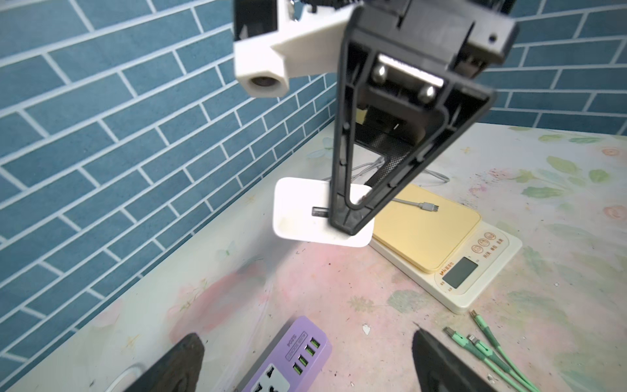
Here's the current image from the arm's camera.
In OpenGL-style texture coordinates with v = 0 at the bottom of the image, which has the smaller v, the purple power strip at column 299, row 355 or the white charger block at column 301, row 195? the purple power strip
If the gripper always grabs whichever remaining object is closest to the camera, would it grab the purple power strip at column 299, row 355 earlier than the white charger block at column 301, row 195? no
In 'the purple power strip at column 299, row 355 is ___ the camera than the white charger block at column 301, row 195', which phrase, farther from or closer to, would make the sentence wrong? closer to
